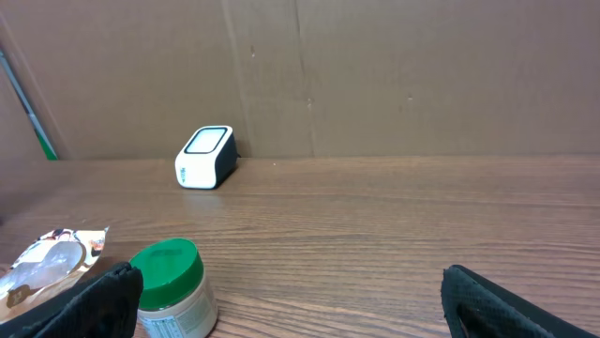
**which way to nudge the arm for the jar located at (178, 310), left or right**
That's left.

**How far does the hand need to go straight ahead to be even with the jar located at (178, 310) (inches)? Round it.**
I'd say 4 in.

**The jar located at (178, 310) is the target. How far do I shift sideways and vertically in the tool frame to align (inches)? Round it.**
It's 4 in to the left and 6 in down in the gripper's frame.

